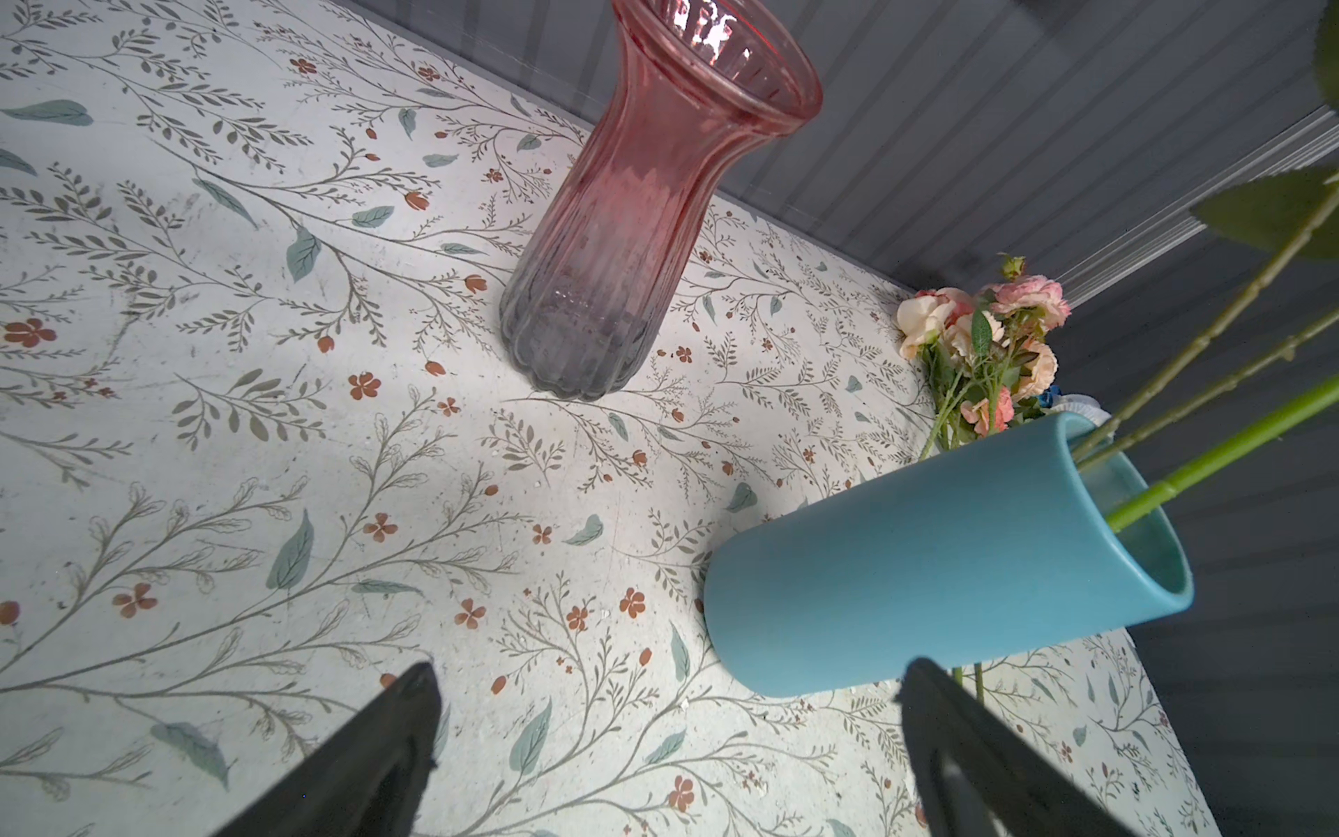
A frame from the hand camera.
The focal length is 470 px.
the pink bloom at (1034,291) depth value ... 534 mm.
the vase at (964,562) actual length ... 200 mm.
